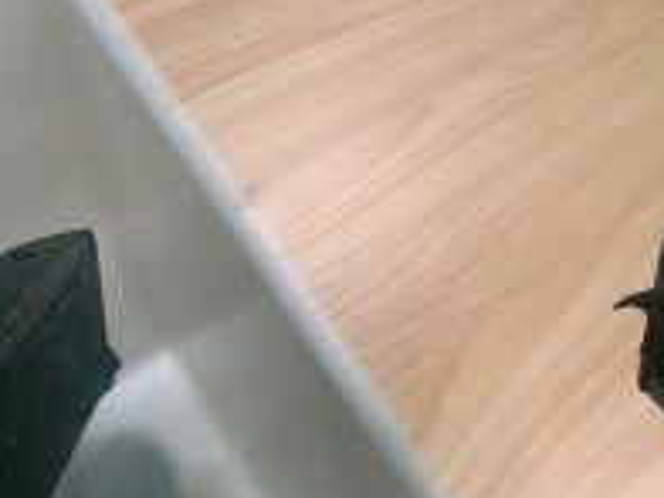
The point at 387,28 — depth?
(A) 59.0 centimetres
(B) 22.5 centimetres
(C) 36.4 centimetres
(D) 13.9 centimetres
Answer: (C)
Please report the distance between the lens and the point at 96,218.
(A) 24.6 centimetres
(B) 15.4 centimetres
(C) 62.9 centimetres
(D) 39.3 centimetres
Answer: (A)
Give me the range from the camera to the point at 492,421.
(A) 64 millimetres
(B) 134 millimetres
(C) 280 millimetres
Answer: (C)
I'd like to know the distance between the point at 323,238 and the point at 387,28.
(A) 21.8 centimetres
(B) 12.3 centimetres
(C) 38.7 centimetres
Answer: (B)
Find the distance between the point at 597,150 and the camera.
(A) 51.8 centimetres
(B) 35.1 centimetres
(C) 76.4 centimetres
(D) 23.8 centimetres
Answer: (B)
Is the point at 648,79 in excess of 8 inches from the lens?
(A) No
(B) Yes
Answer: (B)
